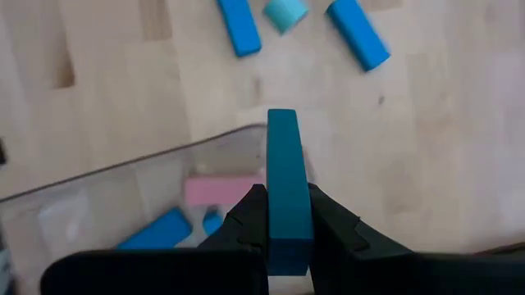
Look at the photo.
**Question:** Which one's nearer, the blue block at (x=156, y=229) or the long teal bar at (x=285, y=180)? Format: JSON
**Answer:** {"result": "long teal bar"}

**Question:** Give the 3D distance separating the pink block at (x=222, y=190) and the blue block at (x=156, y=229). I need it in inches. Format: JSON
**Answer:** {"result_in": 2.8}

**Question:** What's the distance to the pink block at (x=222, y=190) from the camera position in inches? Format: JSON
**Answer:** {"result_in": 9.9}

**Question:** how wide the long teal bar at (x=285, y=180) is in inches? Format: JSON
**Answer:** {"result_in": 0.5}

